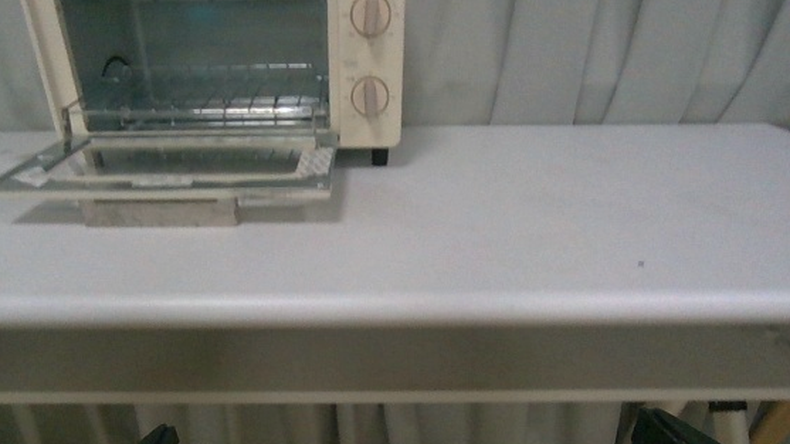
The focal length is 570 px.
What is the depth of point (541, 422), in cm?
92.0
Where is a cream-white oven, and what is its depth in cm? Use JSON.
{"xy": [210, 78], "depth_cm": 68.5}
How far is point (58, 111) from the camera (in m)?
0.587
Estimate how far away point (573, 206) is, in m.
0.522
